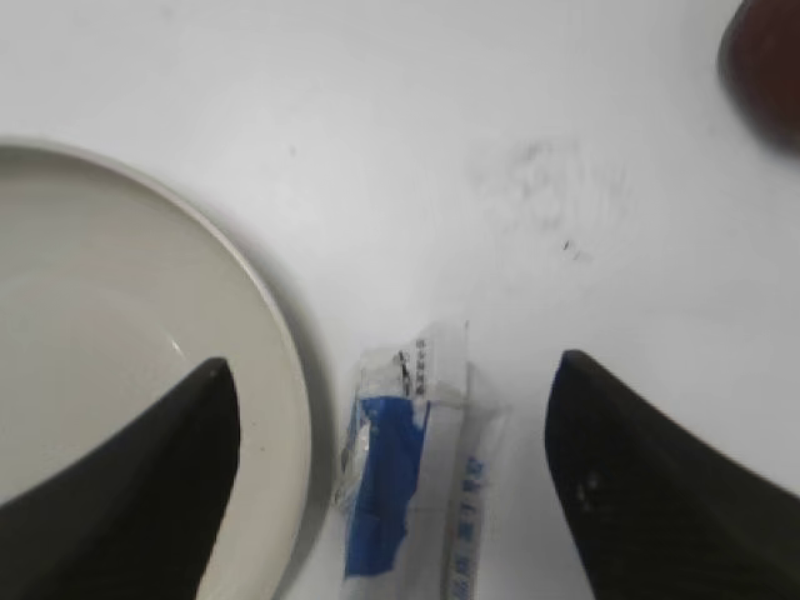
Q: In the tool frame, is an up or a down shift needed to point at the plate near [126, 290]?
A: Down.
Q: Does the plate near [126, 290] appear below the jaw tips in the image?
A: No.
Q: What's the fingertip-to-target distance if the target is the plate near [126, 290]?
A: 0.137 m.
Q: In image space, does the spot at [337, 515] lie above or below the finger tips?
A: Below.
